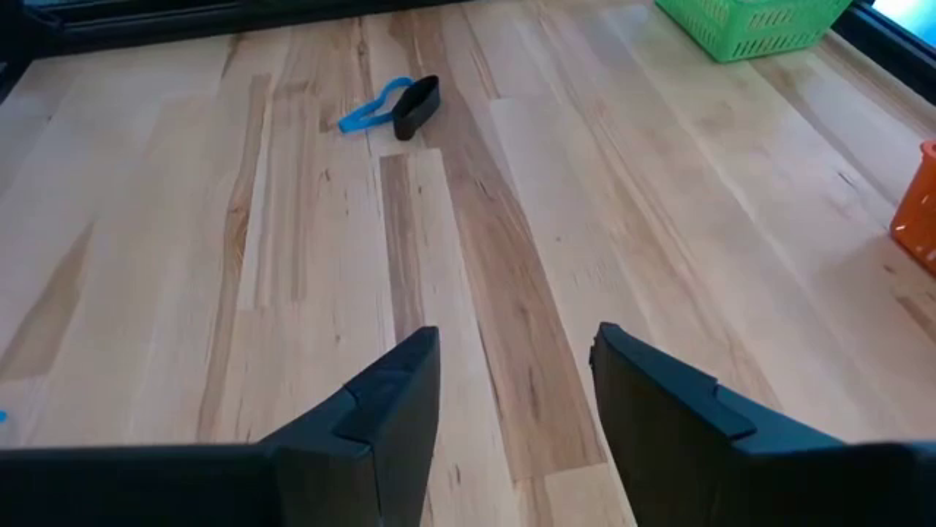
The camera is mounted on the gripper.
If an object at the centre and the orange basket at column 911, row 232 were listed from right to left, would the orange basket at column 911, row 232 be listed after or before the centre object?

Before

If the image were rotated 180 degrees, which side would the green basket at column 742, row 30 be on, left or right?

Left

If the green basket at column 742, row 30 were pushed directly toward the centre of the photo, which way would it move in the image, right or left?

Left

